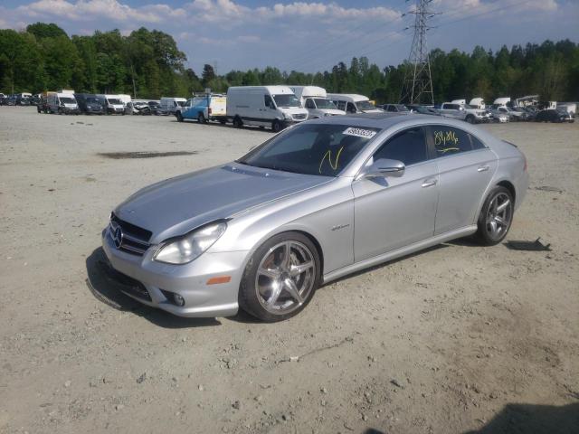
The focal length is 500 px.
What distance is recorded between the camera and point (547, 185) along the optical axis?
30.9 feet

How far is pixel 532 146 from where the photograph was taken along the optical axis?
19391 millimetres

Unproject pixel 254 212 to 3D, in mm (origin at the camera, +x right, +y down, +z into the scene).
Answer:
(-256, -30, 3705)

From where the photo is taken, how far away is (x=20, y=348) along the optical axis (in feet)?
11.3

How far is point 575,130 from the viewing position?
107 ft

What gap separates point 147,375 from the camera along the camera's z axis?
3.15 metres

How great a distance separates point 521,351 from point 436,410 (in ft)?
3.28

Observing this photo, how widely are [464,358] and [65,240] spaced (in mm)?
4460

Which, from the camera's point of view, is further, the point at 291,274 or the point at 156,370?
the point at 291,274

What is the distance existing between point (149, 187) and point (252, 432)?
9.09ft

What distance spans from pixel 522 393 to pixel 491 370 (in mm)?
264

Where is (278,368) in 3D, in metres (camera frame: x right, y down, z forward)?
(-0.07, 0.98, 3.25)

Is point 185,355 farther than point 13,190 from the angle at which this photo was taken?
No

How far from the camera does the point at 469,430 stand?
269cm

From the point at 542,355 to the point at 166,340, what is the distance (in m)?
2.59

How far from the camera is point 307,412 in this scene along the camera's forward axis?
2818 mm

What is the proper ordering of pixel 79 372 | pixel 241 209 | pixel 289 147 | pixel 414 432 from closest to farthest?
pixel 414 432 → pixel 79 372 → pixel 241 209 → pixel 289 147

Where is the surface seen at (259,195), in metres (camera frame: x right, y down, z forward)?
(-0.24, -0.17, 3.98)

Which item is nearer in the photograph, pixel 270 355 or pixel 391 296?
pixel 270 355

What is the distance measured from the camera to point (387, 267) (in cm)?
501

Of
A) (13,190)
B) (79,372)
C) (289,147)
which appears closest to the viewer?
(79,372)

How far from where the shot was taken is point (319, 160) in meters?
4.60

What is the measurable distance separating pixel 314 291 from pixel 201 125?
31674mm
